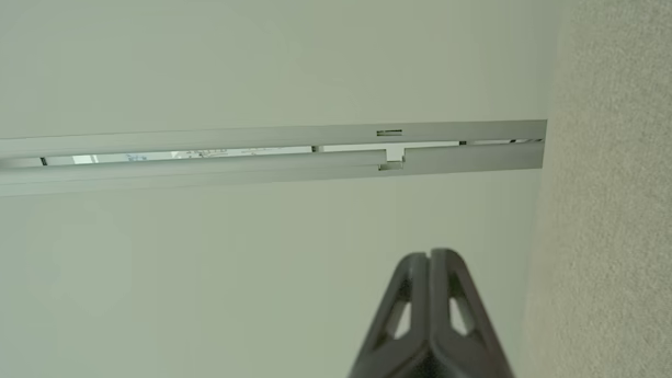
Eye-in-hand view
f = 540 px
closest to lens, the spot at (388, 59) or the spot at (33, 359)	spot at (388, 59)
the spot at (178, 311) vs the spot at (622, 138) nearer camera	spot at (622, 138)
measured depth of the spot at (510, 132) (cm)	73
the spot at (606, 356) depth (from camera) (cm)	28
